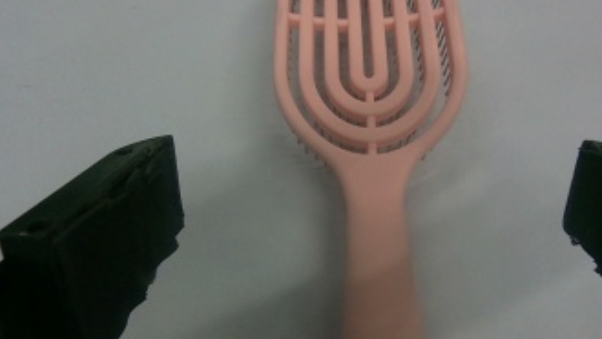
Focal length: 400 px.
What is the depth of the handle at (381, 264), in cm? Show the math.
True size ≈ 2.1 cm
Endpoints: (348, 264), (412, 264)
Apparent size = 412 - 348 = 64 px
Depth = focal length · true size / apparent size = 400 · 2.1 / 64 = 13.1 cm
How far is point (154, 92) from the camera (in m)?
0.189
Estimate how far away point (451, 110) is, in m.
0.140
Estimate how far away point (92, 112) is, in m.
0.186
